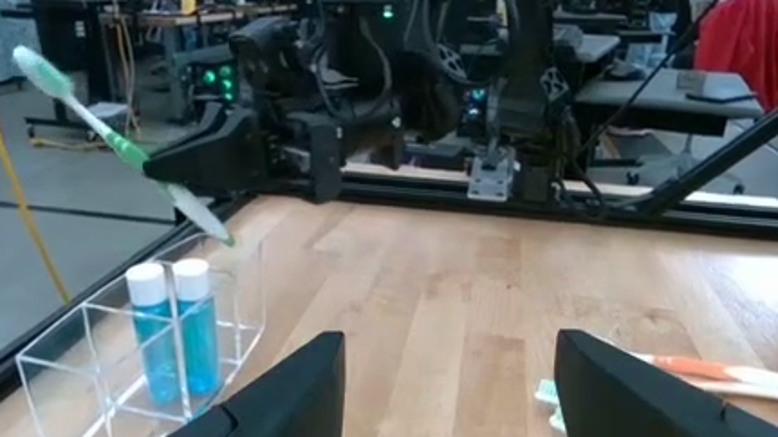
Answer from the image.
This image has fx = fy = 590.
Are my finger tips less than 60 cm off from the small bottle at (x=194, y=271)? Reply YES or NO. YES
How far does the camera sit from the toothbrush at (x=185, y=204) (centimetres)? Leave out the unit. 38.2
does the gripper need to shift right to line up with the toothbrush at (x=185, y=204)
Reply YES or NO. NO
